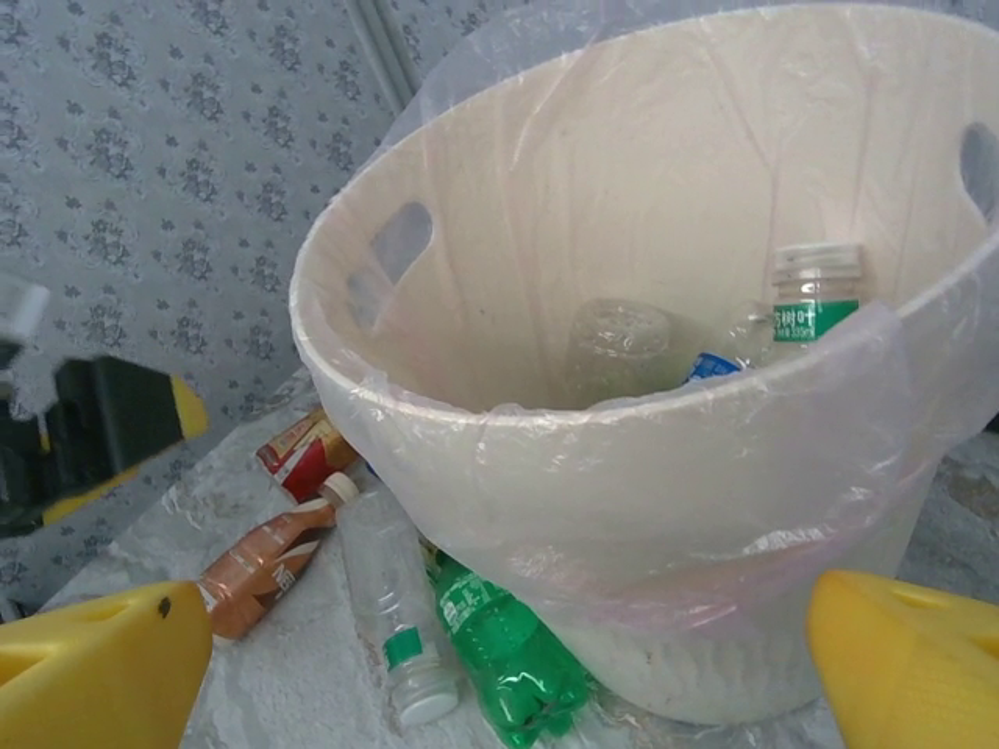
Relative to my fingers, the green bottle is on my right.
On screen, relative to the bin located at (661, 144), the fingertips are lower.
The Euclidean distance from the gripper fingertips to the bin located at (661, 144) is 12.3 inches.
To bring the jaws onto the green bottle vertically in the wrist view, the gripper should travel 9.1 inches down.
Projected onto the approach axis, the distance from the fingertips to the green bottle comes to 6.6 inches.
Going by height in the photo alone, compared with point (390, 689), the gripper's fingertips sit higher.
